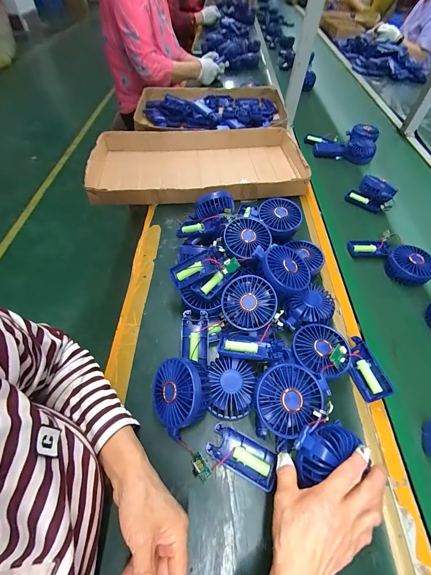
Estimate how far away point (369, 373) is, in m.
0.391
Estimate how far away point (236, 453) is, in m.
0.343
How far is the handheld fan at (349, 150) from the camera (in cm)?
85.4
